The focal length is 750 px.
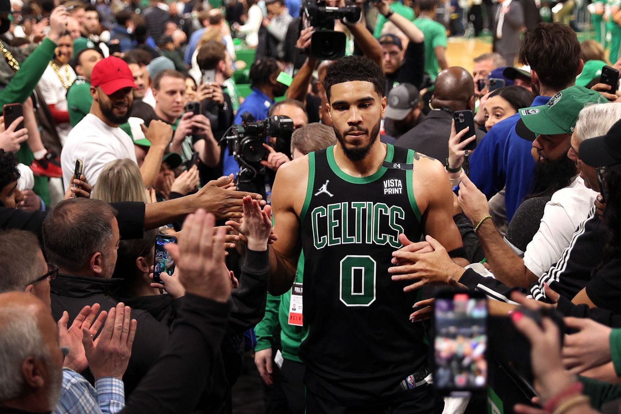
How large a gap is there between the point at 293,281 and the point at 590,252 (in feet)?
4.29

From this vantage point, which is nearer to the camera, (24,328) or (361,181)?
(24,328)

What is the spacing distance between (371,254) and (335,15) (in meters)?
2.69

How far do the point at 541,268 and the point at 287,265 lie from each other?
1054 millimetres

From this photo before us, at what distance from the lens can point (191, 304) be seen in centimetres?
190

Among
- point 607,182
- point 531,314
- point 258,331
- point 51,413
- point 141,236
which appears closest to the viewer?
point 531,314

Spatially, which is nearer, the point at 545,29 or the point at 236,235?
the point at 236,235

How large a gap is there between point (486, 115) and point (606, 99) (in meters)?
1.52

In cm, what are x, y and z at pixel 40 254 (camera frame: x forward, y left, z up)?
(244, 89, -16)

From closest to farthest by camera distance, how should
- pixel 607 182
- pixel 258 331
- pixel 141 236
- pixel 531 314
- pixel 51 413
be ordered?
pixel 531 314
pixel 51 413
pixel 607 182
pixel 141 236
pixel 258 331

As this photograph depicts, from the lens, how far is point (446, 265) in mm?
2853

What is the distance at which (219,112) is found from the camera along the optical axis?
20.5 feet

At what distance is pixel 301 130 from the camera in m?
4.06

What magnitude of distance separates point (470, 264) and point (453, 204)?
28 centimetres

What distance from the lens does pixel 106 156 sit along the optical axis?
4.43 m

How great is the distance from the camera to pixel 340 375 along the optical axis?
3068 millimetres

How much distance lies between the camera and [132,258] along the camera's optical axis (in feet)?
9.93

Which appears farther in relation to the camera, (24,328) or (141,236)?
(141,236)

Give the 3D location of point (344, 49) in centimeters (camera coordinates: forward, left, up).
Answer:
(535, -24, 112)

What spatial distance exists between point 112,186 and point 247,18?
46.6 feet

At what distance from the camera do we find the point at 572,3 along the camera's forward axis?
1756 centimetres

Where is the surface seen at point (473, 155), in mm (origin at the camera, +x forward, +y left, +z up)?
(4509, -969, 307)

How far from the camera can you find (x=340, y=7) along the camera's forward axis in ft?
17.8
